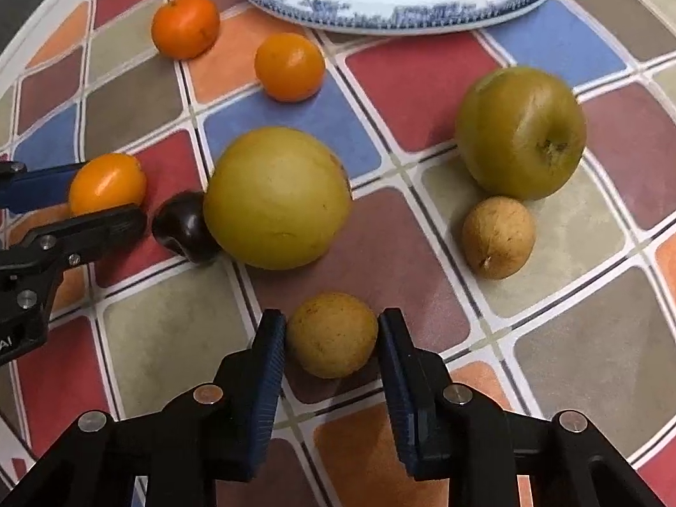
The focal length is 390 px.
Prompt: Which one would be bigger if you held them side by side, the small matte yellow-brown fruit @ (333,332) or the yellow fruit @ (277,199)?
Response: The yellow fruit.

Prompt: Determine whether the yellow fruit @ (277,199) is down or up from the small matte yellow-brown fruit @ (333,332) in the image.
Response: Up.

